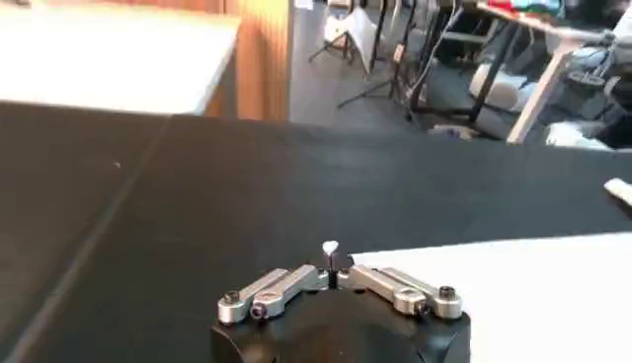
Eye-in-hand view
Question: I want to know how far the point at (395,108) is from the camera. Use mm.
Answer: 2451 mm

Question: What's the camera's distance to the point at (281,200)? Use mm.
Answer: 323 mm

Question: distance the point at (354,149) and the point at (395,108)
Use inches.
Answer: 86 in

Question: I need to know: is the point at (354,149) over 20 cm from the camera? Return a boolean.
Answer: True

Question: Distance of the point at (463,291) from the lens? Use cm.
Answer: 25 cm

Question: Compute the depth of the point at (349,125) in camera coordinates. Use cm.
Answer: 216 cm

